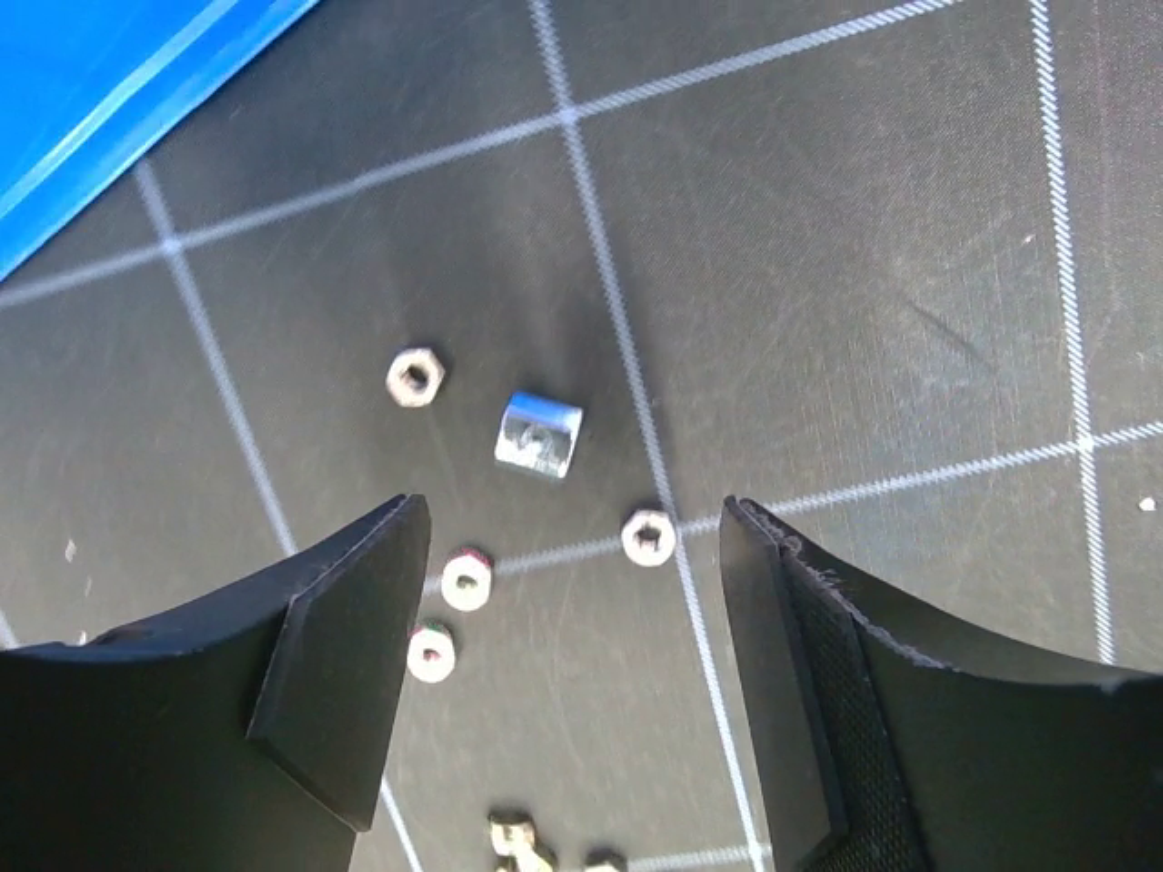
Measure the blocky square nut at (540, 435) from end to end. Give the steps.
Real size ≈ 2.0 cm
Edges: (501, 424), (574, 446)
Apparent size = sqrt((574 - 501)^2 + (446 - 424)^2) = 76 px
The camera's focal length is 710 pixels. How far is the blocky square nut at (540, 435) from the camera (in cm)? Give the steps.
Depth = focal length * real size / apparent size = 710 * 2.0 / 76 = 18.7 cm
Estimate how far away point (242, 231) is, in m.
0.183
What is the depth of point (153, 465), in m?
0.203
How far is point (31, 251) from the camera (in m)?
0.185
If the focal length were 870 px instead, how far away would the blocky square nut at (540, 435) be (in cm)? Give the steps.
Depth = focal length * real size / apparent size = 870 * 2.0 / 76 = 22.9 cm
